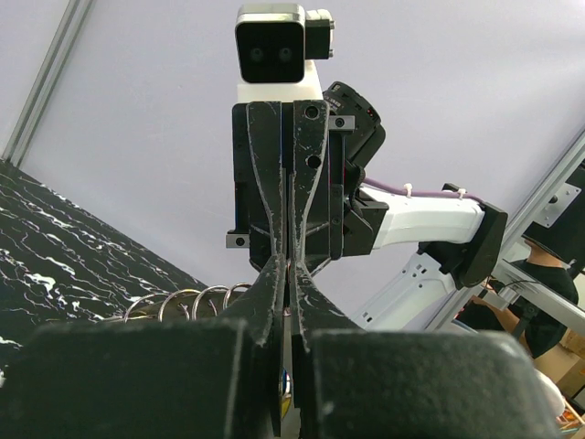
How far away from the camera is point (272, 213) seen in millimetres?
184

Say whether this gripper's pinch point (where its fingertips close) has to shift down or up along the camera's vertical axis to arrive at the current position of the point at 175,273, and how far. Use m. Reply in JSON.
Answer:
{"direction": "down", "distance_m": 0.089}

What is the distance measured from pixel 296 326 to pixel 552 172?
0.896 metres

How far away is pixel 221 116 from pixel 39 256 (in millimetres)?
432

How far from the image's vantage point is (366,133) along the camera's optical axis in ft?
1.017

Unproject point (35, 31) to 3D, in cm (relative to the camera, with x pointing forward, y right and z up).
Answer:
(69.6, -51.0, 37.7)

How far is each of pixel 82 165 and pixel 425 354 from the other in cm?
93.0

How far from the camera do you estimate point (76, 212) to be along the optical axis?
74.1cm

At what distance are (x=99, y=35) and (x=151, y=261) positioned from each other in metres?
0.494

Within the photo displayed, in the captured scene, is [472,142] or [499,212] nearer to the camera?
[499,212]

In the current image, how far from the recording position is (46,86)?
765 mm

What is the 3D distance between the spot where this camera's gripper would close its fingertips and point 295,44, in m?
0.146

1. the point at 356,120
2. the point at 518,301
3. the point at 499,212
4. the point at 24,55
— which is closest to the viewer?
the point at 356,120

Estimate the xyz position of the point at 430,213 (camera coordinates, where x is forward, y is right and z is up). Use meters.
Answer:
(0.417, 0.161, 0.011)

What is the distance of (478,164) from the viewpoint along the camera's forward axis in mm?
766

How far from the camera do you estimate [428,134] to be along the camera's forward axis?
0.758 meters

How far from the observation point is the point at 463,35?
71.6 centimetres

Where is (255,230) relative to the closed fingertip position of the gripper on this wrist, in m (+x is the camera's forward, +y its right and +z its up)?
(0.077, -0.022, 0.015)

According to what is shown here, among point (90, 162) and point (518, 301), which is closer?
point (90, 162)

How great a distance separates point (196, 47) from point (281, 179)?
0.680 m

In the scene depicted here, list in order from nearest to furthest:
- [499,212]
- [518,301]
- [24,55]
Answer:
[499,212], [24,55], [518,301]

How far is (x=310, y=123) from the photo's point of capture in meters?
0.211

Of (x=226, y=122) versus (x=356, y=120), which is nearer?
(x=356, y=120)

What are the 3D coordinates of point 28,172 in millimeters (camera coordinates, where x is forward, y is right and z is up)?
(817, -615, 117)

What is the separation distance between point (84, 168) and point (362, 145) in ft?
2.401

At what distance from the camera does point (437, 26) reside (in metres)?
0.715

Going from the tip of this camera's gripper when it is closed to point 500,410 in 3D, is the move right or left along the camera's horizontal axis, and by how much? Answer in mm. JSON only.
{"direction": "right", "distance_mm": 20}
